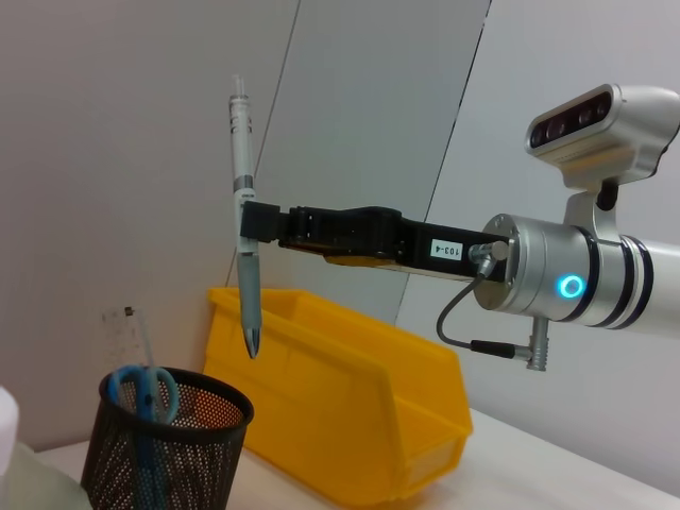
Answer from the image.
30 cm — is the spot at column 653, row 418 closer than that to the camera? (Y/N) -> N
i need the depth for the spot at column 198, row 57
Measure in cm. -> 48.2 cm
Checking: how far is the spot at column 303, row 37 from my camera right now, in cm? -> 57.6 cm
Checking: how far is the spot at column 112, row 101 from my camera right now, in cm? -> 43.1 cm
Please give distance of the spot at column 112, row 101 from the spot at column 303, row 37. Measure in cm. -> 20.9 cm
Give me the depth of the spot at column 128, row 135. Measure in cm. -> 44.9 cm
